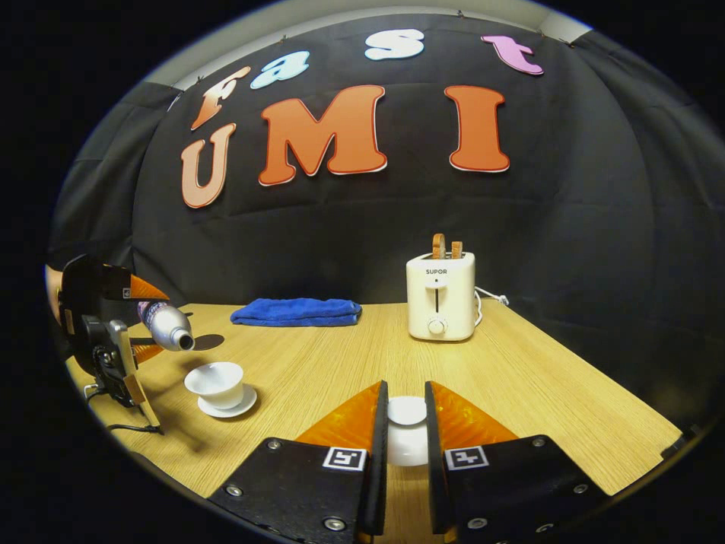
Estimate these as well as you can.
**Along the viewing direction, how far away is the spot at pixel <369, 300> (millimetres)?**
About 715mm

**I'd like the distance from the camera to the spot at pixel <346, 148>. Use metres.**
About 0.582m

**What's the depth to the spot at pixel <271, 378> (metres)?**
About 0.342m

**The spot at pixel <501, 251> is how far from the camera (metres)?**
About 0.579m

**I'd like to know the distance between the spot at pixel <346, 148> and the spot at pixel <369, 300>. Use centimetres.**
About 49.3cm

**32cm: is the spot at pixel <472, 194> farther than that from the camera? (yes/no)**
Yes

